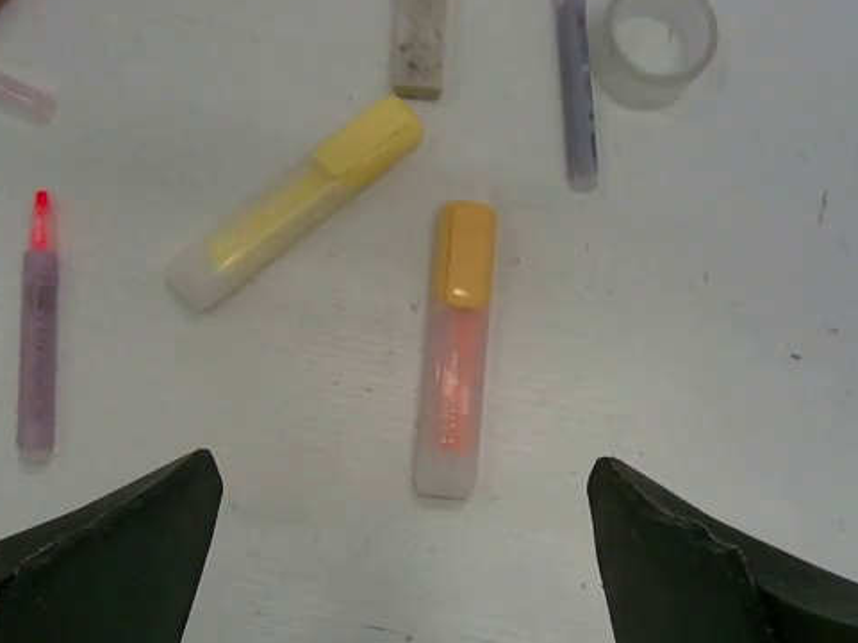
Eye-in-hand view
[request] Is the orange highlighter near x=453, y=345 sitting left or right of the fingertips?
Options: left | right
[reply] right
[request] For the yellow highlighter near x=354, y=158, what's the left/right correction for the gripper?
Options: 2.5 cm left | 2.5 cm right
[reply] 2.5 cm left
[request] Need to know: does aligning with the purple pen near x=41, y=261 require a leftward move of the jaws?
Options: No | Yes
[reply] Yes
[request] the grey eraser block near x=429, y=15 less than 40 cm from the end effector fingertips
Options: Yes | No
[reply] Yes
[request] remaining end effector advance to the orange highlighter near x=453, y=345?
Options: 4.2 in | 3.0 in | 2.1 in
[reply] 4.2 in
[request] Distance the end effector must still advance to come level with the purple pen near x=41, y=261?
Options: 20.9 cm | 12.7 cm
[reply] 12.7 cm
